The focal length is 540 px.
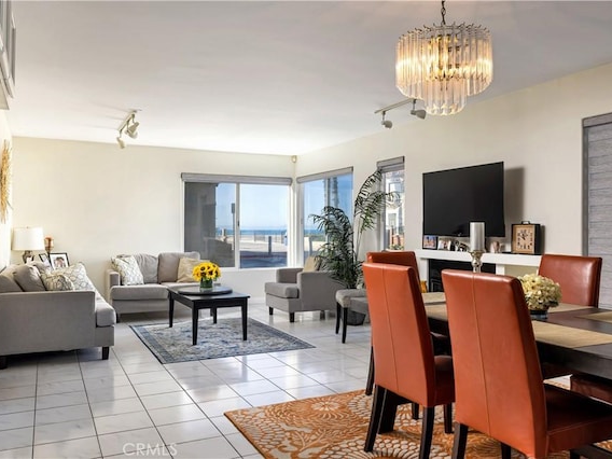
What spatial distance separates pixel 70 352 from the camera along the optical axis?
16.7ft

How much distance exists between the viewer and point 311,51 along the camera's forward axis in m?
3.77

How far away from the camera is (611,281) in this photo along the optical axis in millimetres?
4068

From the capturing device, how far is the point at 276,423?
316cm

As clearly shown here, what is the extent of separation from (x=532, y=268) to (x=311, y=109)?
8.72ft

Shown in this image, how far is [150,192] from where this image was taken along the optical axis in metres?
8.15

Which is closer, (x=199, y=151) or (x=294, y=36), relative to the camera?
(x=294, y=36)

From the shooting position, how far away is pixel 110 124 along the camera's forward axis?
6435 millimetres

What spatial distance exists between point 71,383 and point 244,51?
275 cm

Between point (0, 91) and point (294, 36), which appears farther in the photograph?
point (294, 36)

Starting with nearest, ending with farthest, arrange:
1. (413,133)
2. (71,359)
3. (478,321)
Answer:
(478,321) → (71,359) → (413,133)

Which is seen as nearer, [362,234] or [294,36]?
[294,36]

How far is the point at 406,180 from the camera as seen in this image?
634 centimetres

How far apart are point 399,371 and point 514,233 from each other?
272 centimetres

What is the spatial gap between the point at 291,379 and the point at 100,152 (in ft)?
17.1

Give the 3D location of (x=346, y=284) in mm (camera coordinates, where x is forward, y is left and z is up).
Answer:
(6664, -501, -686)

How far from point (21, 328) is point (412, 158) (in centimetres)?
430

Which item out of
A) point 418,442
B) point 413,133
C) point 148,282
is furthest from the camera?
point 148,282

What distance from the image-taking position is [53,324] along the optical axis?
465 centimetres

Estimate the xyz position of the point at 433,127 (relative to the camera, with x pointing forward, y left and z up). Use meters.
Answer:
(5.88, -1.40, 1.12)

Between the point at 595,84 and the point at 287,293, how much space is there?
405 cm

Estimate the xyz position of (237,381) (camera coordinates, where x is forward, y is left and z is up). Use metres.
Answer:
(4.07, 0.51, -1.15)

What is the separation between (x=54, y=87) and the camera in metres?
4.82
